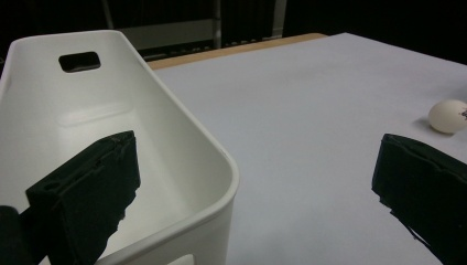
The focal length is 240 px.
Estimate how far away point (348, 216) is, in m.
0.198
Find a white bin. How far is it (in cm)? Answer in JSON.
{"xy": [65, 108], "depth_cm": 28.3}
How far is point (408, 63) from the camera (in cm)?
49.1
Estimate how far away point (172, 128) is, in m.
0.172
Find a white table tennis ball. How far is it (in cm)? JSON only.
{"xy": [448, 113], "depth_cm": 27.8}
